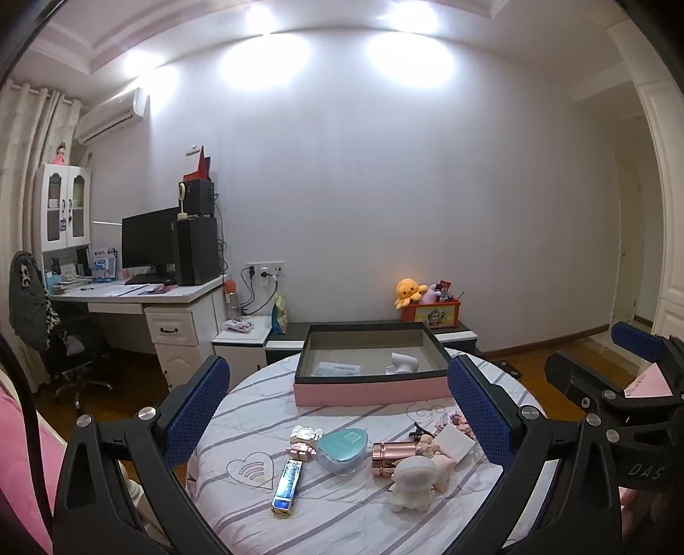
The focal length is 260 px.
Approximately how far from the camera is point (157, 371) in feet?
5.251

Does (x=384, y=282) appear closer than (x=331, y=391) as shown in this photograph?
No

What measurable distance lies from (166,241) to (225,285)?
19.41 inches

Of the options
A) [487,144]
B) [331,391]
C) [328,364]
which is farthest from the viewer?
[487,144]

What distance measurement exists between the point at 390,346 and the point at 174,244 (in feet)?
3.944

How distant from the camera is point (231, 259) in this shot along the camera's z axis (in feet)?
5.110

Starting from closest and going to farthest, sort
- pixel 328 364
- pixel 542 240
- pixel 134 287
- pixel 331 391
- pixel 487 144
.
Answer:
1. pixel 331 391
2. pixel 328 364
3. pixel 134 287
4. pixel 487 144
5. pixel 542 240

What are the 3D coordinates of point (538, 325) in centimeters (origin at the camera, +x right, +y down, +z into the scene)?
(167.5, 36.2, 169.4)

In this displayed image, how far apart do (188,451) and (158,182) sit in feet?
6.496

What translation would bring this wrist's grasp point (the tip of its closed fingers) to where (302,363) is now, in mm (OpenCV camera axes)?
(-60, 114, 326)

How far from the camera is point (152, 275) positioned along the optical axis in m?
1.439

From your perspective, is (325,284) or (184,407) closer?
(184,407)

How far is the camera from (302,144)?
1.436 m

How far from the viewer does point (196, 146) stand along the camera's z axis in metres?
1.203

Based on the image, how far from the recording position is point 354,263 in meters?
1.576

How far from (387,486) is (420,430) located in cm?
10.3

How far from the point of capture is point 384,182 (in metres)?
1.487

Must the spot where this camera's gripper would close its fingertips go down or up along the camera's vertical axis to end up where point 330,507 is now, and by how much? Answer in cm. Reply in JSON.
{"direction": "down", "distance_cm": 20.7}

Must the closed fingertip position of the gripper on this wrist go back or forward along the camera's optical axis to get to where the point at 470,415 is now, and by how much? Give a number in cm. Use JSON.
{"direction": "back", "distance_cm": 5.1}

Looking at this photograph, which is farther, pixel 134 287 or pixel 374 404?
pixel 134 287

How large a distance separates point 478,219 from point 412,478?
1709 mm

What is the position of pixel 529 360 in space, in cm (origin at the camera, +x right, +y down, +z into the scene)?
(151.4, 62.0, 158.8)

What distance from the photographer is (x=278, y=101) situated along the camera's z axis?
1.375 meters

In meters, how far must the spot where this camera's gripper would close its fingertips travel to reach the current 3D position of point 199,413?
0.074

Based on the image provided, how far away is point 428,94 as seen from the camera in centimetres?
137.5

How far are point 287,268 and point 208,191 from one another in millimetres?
668

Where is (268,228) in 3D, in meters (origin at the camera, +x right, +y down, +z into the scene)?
(-0.408, -0.318, 1.527)
